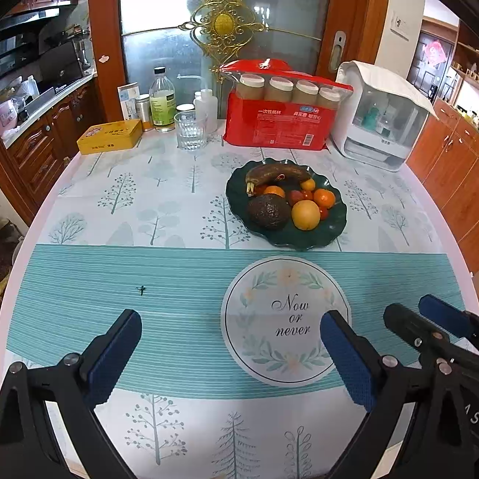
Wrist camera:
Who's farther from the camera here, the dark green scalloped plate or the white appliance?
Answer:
The white appliance.
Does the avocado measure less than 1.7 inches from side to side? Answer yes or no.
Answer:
No.
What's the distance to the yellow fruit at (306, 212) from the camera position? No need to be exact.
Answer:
Around 14 inches.
